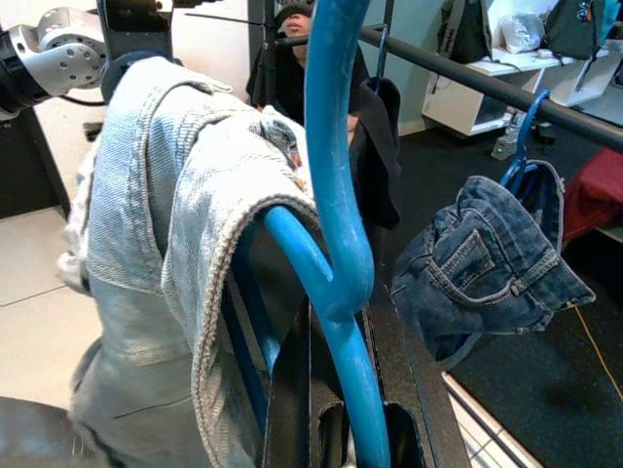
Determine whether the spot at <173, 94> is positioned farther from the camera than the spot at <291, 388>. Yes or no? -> yes
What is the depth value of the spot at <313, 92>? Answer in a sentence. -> The spot at <313, 92> is at a depth of 0.061 meters.
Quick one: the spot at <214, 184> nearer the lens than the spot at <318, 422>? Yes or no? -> no
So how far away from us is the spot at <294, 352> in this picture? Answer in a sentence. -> In camera coordinates, the spot at <294, 352> has a depth of 0.073 meters.
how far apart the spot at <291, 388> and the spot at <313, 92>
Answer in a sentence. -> The spot at <291, 388> and the spot at <313, 92> are 0.050 meters apart.
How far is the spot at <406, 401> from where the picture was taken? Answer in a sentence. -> The camera is separated from the spot at <406, 401> by 0.066 meters.
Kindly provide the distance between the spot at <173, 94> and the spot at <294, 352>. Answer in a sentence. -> distance from the spot at <173, 94> to the spot at <294, 352> is roughly 0.137 meters
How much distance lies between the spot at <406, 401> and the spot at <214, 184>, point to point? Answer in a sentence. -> The segment joining the spot at <406, 401> and the spot at <214, 184> has a length of 0.072 meters.
